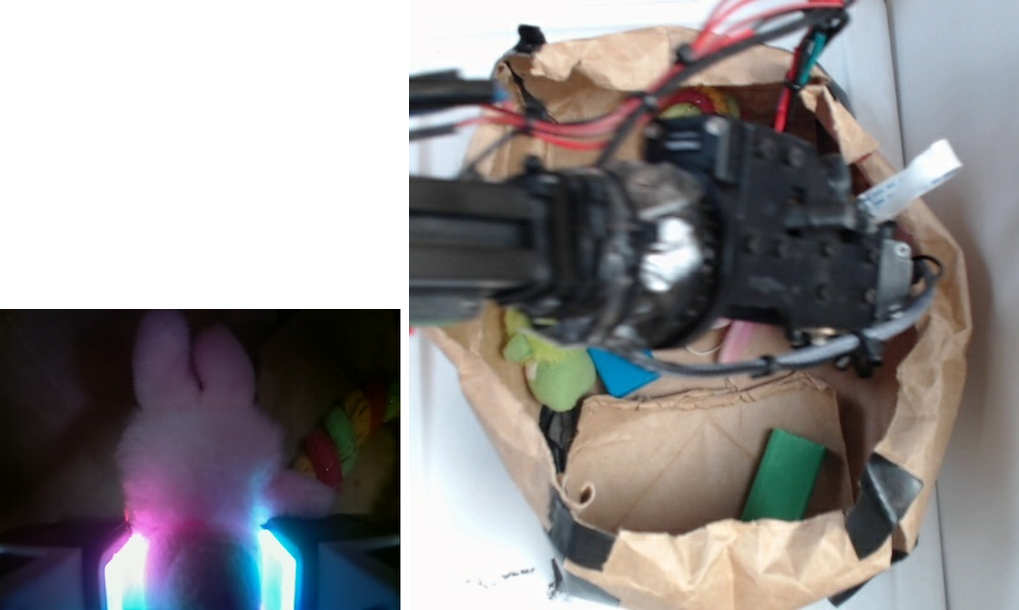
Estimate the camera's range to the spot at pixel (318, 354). 7.3 cm
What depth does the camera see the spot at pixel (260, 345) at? 7.2 cm
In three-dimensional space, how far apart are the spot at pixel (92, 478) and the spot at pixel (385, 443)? 11.2 cm
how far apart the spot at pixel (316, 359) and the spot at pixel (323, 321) 1.5 cm
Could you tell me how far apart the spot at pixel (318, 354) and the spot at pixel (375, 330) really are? 2.5 cm
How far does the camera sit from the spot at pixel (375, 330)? 6.7 cm
